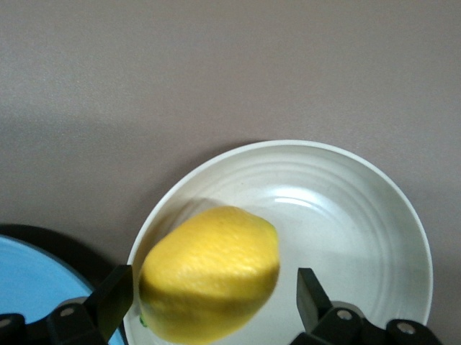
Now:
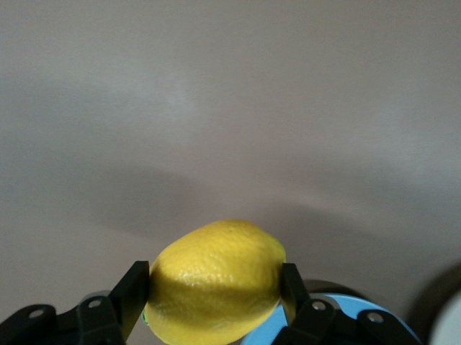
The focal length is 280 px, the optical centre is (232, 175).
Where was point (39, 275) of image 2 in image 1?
out of view
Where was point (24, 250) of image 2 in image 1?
out of view
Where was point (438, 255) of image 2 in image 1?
[146, 154]
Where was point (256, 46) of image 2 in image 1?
out of view
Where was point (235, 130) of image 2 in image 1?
out of view
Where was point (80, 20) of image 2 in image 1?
out of view
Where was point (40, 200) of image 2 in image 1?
out of view
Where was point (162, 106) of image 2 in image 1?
out of view
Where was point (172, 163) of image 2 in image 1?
out of view
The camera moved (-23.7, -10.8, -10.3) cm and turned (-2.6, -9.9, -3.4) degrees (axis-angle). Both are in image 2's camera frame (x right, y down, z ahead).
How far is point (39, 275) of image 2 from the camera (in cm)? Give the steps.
In image 1: out of view, so can't triangulate
Depth by eye ≈ 33.4 cm
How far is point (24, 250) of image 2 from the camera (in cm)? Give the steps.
In image 1: out of view, so can't triangulate
Depth by eye ≈ 33.1 cm
